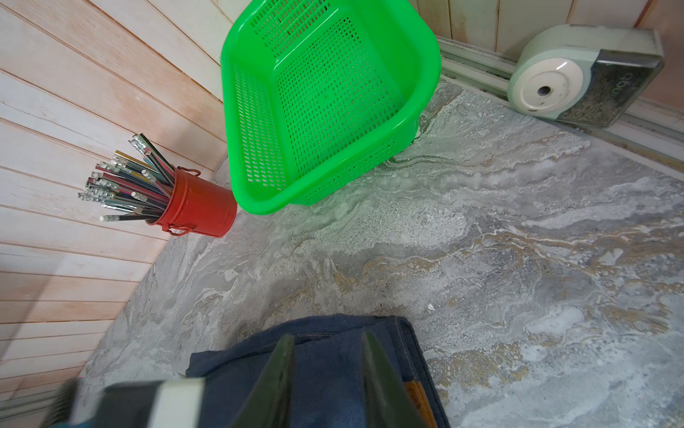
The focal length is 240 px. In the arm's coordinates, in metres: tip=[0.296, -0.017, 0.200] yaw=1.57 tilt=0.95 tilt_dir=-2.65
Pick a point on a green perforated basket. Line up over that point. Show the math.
Green perforated basket: at (331, 67)
Spot straight below the gripper: (430, 319)
Gap right in the picture ~ -0.111 m
Gap up in the picture ~ 0.367 m
Picture right, in the arm's axes = (cos(yaw), sin(yaw)) = (cos(1.57), sin(1.57)) = (0.001, 1.000)
Picture up, in the arm's axes = (-sin(yaw), cos(yaw)) = (-1.000, 0.001)
Move = gap right * picture right + gap up * picture up = -0.111 * (0.001, 1.000) + 0.367 * (-1.000, 0.001) = (-0.367, -0.111) m
Target = tip + move = (0.296, -0.017) + (-0.367, -0.111) = (-0.071, -0.128) m
Distance to move = sqrt((-0.367)**2 + (-0.111)**2) = 0.383 m
Lined up already (within 0.02 m)? 0.383 >= 0.02, so no
